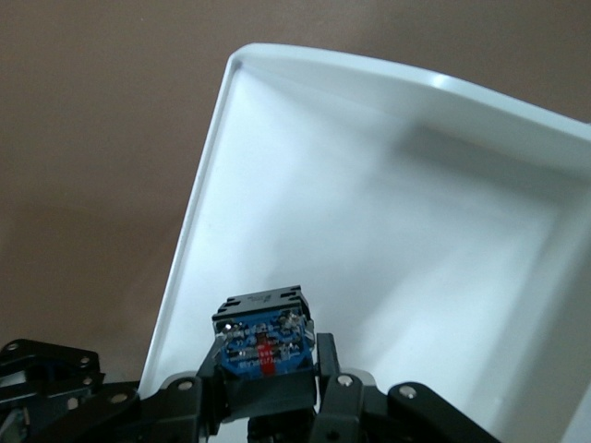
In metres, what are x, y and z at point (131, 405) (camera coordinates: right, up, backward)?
(-0.050, -0.055, -0.106)

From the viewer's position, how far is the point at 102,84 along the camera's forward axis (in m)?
0.31

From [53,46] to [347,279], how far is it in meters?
0.31

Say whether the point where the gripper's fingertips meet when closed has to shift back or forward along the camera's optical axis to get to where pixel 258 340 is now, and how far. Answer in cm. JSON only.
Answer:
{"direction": "back", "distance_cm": 3.5}

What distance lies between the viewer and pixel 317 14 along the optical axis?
30.0 cm

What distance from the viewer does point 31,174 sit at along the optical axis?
0.32 metres

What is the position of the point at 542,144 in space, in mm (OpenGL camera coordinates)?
(94, 30, -136)

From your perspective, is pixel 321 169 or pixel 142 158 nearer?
pixel 321 169

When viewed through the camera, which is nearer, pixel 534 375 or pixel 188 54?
pixel 534 375

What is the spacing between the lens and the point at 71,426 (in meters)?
0.10

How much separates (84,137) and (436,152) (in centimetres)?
29.6

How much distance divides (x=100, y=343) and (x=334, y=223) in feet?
0.98

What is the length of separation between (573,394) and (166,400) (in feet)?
0.62

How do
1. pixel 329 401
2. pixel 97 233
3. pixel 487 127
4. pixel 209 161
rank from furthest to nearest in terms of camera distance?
pixel 97 233 > pixel 209 161 > pixel 487 127 > pixel 329 401

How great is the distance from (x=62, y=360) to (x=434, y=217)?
0.22m

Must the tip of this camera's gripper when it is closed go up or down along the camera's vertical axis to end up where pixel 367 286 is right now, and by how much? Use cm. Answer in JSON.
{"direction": "up", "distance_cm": 2.4}

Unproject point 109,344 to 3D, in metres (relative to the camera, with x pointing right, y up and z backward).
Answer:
(-0.189, -0.123, -0.357)

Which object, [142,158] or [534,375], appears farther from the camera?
[142,158]

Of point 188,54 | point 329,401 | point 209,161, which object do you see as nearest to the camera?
point 329,401

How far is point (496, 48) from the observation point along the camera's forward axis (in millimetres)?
307

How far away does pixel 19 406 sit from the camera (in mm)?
167

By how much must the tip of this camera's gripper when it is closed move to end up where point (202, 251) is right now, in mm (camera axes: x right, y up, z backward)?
(-38, 45, -21)

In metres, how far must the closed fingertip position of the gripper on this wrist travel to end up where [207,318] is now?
0.05

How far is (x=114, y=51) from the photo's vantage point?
0.992 feet

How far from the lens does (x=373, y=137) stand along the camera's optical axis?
18.1 centimetres

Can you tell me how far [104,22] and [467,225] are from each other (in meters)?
0.32

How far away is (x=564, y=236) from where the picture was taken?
0.608ft
